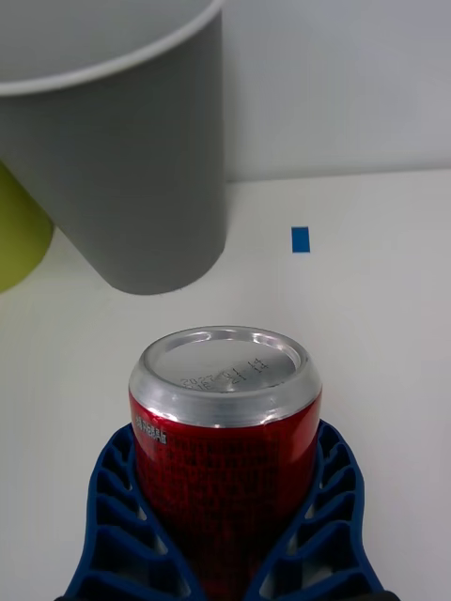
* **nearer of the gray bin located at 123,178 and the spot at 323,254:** gray bin located at 123,178
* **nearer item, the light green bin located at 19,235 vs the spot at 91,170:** spot at 91,170
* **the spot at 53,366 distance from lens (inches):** 13.9
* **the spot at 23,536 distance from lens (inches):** 10.9
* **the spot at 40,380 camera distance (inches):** 13.7
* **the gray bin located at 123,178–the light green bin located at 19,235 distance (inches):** 8.1
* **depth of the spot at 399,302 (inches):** 13.8
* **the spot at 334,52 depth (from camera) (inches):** 13.4
